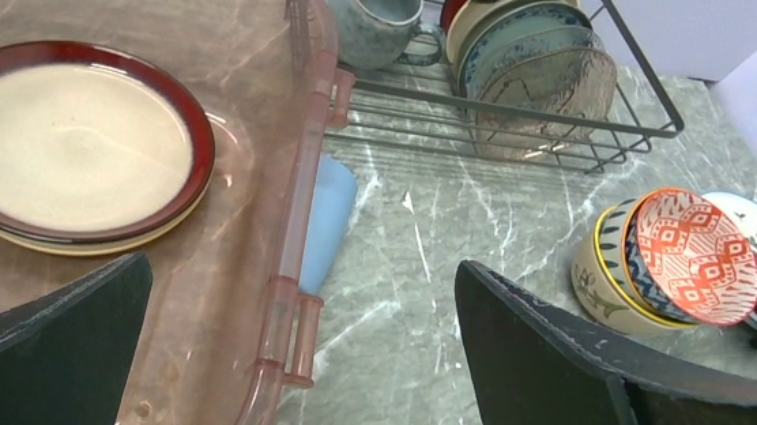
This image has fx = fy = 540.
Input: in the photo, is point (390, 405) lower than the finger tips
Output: yes
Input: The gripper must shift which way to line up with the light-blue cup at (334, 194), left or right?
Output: right
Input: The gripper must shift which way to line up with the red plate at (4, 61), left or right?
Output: left
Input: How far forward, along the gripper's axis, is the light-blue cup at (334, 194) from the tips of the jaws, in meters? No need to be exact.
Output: 0.19 meters
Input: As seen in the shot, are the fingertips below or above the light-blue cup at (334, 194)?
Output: below
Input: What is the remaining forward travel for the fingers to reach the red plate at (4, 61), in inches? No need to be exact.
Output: 11 inches
